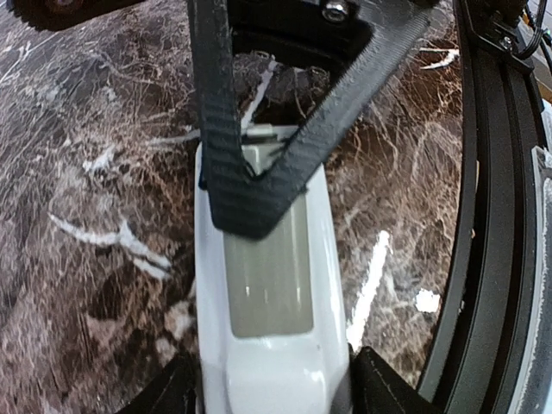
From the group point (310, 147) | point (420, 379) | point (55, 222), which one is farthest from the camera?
point (55, 222)

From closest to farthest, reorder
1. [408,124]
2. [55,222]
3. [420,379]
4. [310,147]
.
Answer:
[310,147]
[420,379]
[55,222]
[408,124]

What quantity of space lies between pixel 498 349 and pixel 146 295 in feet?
0.513

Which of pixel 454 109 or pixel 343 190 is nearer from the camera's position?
pixel 343 190

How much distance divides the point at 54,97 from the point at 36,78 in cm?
4.2

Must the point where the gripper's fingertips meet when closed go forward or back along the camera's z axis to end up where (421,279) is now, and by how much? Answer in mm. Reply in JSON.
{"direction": "forward", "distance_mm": 17}

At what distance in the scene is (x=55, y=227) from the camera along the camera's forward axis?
11.5 centimetres

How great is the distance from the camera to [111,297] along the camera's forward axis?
0.343 ft

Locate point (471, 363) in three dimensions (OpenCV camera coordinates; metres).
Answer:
(0.088, 0.067, 0.095)

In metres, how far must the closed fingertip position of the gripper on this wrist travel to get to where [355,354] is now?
0.031

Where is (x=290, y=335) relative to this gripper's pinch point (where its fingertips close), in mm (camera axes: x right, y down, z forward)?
(4, -17, -11)

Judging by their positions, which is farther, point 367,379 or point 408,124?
point 408,124

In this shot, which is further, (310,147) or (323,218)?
(323,218)

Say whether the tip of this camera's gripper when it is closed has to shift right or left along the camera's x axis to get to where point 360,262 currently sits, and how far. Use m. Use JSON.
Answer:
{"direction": "right", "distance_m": 0.034}

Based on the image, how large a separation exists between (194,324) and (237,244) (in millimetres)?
45

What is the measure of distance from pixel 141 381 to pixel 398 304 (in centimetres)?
10.5

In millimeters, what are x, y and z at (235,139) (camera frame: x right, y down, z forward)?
(-8, -17, 72)

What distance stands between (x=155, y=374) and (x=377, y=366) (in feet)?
0.259

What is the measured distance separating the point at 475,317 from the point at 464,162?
8.0 cm

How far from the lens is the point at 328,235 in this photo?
97 mm

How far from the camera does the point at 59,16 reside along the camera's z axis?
79 mm

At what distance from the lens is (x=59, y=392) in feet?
0.284

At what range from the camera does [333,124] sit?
0.070m

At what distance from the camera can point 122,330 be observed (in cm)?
10.0

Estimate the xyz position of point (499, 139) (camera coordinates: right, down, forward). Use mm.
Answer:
(142, -42, 140)

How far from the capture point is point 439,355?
9.7cm

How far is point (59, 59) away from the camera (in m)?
0.162
